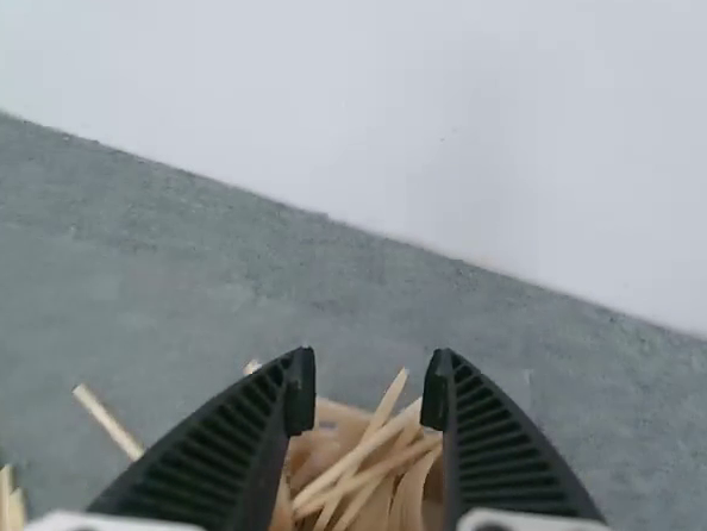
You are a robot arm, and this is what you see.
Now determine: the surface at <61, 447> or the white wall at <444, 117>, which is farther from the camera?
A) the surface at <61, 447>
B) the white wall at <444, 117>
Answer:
B)
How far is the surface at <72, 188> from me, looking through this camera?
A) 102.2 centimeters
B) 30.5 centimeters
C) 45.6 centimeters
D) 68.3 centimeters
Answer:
C)
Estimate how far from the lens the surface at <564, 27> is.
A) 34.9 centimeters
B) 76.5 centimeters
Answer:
A)
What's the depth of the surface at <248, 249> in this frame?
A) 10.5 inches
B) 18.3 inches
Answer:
B)
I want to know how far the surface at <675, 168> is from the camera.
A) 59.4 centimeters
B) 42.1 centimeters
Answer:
B)
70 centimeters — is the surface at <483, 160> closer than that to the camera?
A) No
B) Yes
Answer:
B)
